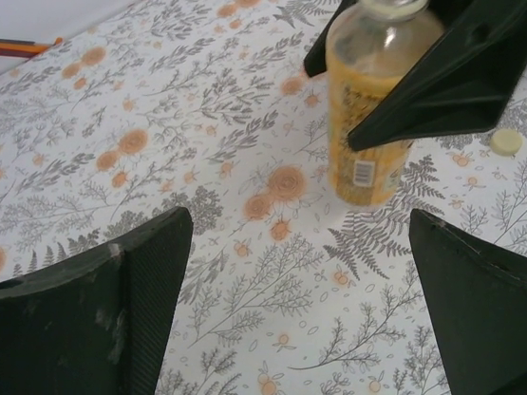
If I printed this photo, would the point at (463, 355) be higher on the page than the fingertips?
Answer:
no
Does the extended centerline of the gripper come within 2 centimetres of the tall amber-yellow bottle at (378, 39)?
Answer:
no
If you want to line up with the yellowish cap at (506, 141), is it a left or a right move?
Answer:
right
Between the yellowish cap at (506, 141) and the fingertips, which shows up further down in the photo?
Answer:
the fingertips
